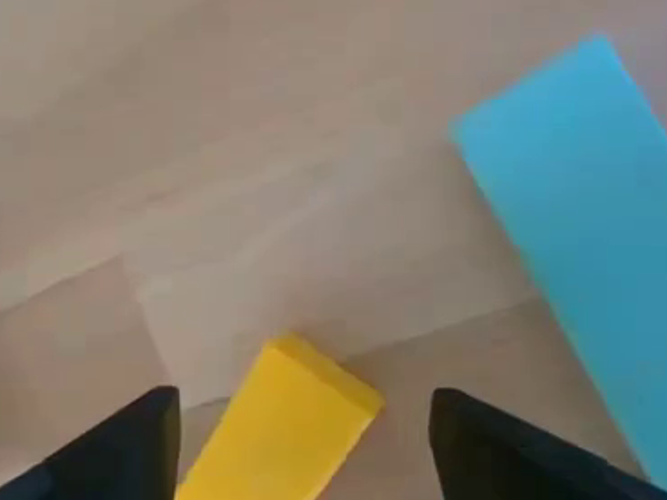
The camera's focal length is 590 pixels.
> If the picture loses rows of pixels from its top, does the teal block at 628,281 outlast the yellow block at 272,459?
no
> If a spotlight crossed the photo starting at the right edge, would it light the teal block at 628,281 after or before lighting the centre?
before
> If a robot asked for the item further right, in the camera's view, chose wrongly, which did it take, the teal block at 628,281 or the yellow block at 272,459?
the yellow block
